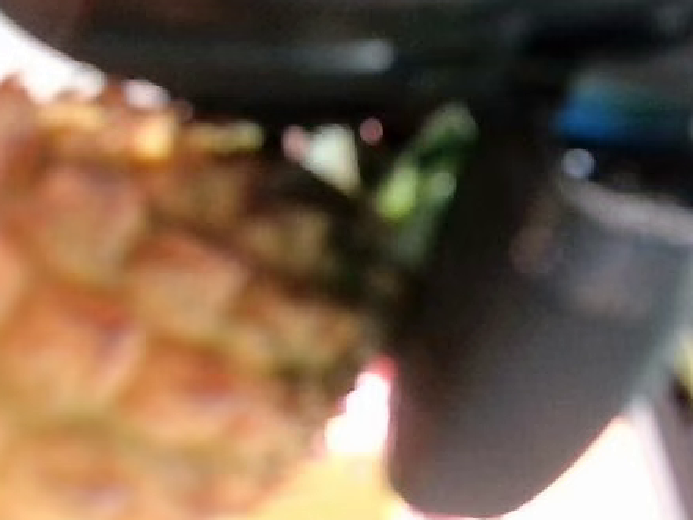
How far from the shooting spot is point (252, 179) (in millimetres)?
76

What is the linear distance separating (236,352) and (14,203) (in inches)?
1.32

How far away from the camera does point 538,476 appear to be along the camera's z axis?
66 mm

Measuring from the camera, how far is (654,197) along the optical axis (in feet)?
0.175

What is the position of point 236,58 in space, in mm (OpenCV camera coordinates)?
(-13, -24, 57)

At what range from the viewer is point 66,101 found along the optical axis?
0.242 feet

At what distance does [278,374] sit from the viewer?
0.234 feet

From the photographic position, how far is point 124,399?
0.064 metres

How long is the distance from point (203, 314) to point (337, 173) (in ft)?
0.112

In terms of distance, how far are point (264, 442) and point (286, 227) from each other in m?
0.033

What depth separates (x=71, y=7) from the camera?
0.055m

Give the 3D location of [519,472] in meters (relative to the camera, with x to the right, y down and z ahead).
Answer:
(0.024, 0.030, 0.065)

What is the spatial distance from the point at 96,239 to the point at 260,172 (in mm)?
26

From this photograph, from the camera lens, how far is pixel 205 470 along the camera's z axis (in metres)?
0.072

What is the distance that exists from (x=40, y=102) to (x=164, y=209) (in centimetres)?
2.6

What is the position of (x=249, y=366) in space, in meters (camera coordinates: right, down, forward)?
(-0.014, 0.015, 0.070)

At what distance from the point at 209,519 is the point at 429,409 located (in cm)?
3.9

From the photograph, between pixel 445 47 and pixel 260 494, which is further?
pixel 260 494

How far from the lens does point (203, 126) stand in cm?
7.6

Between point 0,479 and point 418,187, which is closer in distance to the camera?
point 0,479

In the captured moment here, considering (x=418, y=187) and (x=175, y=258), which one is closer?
(x=175, y=258)
